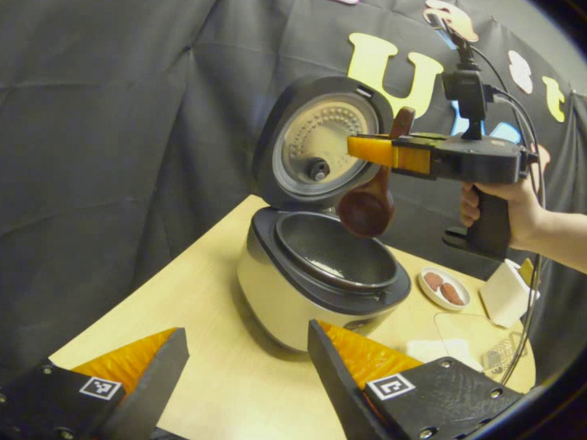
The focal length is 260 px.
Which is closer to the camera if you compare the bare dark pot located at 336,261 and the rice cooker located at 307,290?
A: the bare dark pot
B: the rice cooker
B: the rice cooker
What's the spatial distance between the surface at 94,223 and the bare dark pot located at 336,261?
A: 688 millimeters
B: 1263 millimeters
A: 688 millimeters
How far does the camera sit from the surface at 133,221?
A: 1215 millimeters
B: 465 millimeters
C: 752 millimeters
C: 752 millimeters
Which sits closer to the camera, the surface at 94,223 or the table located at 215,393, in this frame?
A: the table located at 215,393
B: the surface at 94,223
A: the table located at 215,393
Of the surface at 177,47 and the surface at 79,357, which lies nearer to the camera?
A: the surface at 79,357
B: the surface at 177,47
A: the surface at 79,357
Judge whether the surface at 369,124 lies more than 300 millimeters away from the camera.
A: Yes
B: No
A: Yes
